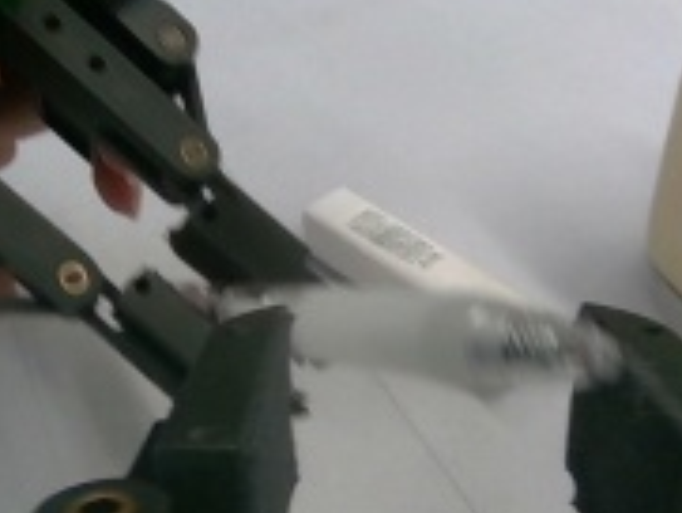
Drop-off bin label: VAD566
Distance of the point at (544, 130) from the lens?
Roughly 33.1 centimeters.
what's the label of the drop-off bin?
The drop-off bin label is VAD566.
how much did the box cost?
Can't tell from the photo
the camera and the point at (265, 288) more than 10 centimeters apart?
yes
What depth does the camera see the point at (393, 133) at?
33.7 centimeters or so.
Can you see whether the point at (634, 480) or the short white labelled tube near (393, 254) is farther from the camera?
That would be the short white labelled tube near (393, 254).
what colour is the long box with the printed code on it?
White
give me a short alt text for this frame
Blurry tube between dark gripper jaws
